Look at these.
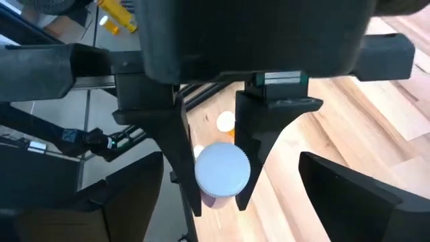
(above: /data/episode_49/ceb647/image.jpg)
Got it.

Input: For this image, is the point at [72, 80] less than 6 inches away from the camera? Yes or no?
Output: Yes.
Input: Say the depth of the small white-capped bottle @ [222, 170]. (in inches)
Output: 4.2
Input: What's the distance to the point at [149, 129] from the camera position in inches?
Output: 4.0
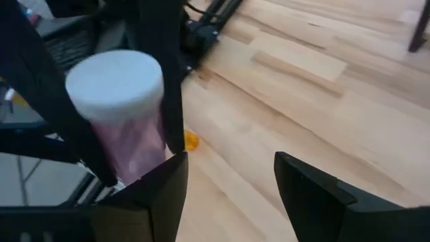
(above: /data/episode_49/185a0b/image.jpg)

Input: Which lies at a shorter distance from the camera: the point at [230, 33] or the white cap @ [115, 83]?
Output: white cap @ [115, 83]
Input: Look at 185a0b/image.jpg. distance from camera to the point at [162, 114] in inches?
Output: 3.3
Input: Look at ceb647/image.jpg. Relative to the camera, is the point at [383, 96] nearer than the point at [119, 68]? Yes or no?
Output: No.
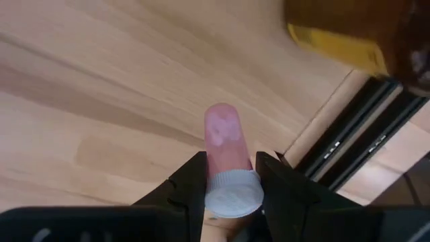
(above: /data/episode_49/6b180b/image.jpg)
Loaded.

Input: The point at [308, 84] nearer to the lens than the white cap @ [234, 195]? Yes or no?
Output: No.
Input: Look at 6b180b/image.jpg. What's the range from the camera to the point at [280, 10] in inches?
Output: 6.5
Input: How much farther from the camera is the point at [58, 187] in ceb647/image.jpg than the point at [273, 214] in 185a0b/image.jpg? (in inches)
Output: 63.3
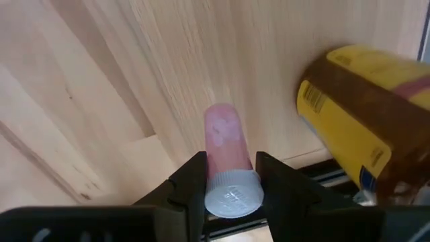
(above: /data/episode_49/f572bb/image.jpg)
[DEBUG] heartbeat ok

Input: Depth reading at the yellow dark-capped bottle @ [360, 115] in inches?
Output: 4.5
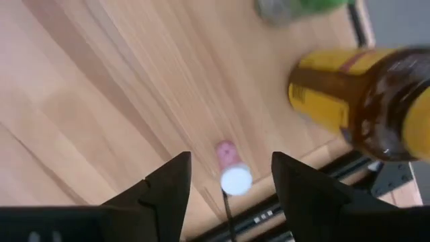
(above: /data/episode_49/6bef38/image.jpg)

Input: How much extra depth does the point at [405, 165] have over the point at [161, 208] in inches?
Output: 9.1
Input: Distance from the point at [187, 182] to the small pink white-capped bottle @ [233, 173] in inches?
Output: 3.6
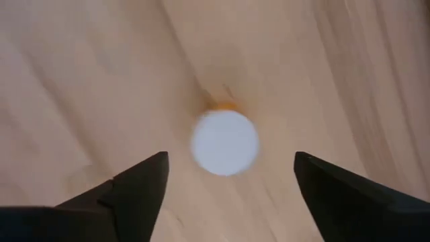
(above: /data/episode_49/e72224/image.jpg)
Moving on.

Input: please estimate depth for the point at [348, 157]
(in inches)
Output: 8.4
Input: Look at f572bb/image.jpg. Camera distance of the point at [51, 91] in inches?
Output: 8.1
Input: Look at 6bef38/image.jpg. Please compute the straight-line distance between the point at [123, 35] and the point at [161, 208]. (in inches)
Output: 7.2
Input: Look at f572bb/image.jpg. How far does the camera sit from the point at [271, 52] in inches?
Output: 6.4
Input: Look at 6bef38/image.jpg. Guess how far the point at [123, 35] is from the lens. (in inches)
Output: 7.8
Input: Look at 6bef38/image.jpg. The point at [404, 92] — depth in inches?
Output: 4.6
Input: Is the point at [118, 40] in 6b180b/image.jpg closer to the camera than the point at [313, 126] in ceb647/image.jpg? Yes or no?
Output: Yes.
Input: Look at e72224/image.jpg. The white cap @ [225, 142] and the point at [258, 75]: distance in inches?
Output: 3.4
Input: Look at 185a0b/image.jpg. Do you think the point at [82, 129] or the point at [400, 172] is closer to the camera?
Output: point at [82, 129]
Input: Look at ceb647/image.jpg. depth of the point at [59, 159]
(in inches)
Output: 82.5
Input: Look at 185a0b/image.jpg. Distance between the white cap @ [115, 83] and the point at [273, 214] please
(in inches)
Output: 14.3
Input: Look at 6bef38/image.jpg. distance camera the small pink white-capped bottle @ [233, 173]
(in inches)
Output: 7.2
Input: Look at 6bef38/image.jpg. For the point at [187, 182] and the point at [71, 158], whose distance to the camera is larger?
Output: point at [71, 158]
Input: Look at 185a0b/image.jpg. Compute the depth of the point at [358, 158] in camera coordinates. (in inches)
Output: 12.7
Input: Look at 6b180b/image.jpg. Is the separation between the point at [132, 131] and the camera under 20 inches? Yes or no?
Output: Yes.
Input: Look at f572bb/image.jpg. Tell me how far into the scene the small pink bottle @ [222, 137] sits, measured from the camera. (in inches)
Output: 4.4
